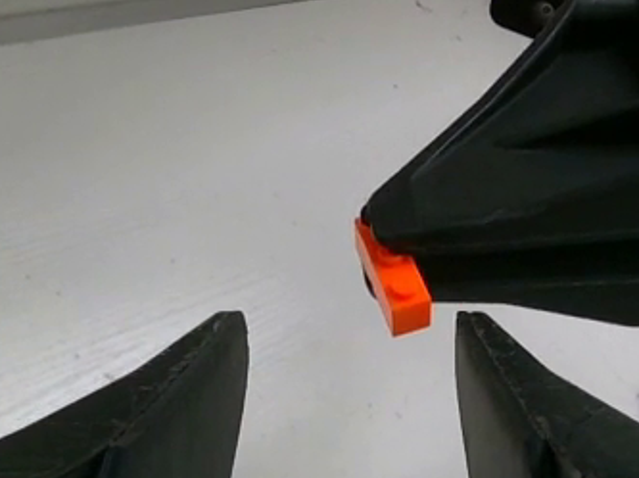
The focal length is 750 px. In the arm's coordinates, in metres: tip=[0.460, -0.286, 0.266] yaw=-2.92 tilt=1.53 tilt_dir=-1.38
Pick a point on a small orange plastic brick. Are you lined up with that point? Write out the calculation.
Small orange plastic brick: at (398, 283)
Going straight down, the gripper lands at: (346, 326)
Offset right in the image ≈ 0.004 m
Offset up in the image ≈ 0.002 m
Image right, in the arm's axes = (cos(yaw), sin(yaw)) = (cos(-2.92), sin(-2.92)) = (-0.976, -0.220)
Image up, in the arm's axes = (-sin(yaw), cos(yaw)) = (0.220, -0.976)
Move = offset right × image right + offset up × image up = 0.004 × (-0.976, -0.220) + 0.002 × (0.220, -0.976) = (-0.003, -0.003) m
New position = tip + move = (0.460, -0.286) + (-0.003, -0.003) = (0.457, -0.289) m
Distance to move = √((-0.003)² + (-0.003)²) = 0.004 m
Lined up (within 0.02 m)? 0.004 < 0.02, so yes
